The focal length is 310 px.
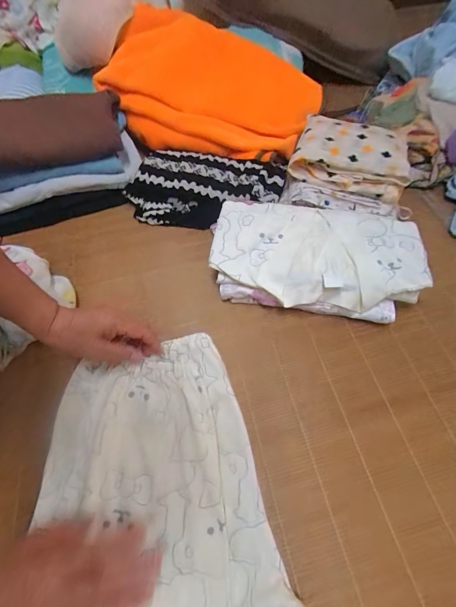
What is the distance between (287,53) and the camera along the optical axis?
0.841 meters

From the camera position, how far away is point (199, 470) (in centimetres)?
36.4

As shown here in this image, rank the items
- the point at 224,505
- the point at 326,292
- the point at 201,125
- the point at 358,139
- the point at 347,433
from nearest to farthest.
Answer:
the point at 224,505 → the point at 347,433 → the point at 326,292 → the point at 358,139 → the point at 201,125

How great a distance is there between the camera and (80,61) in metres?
0.644

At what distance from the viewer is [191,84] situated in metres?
0.865

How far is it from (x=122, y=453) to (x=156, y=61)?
976 millimetres

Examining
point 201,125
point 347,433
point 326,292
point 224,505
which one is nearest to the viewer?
point 224,505

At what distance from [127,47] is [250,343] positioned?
2.991 feet

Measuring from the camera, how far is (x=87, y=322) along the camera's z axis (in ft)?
1.227

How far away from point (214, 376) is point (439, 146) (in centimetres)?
67.0

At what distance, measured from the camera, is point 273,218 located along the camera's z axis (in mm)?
508

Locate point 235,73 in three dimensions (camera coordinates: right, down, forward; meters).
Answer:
(0.018, -0.585, 0.775)

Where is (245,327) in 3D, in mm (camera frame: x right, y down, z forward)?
(27, 37, 478)

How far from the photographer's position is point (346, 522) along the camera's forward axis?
0.342 meters

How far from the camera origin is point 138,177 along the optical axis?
23.48 inches

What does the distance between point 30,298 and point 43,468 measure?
0.213 metres

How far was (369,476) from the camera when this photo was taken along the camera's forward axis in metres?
0.362

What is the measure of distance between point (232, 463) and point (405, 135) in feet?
2.435

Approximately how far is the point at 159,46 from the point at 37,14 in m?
0.275

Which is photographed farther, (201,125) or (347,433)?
(201,125)

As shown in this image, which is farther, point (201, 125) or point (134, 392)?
point (201, 125)

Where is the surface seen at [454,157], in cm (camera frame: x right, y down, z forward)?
(47.0, -30.4, 63.3)
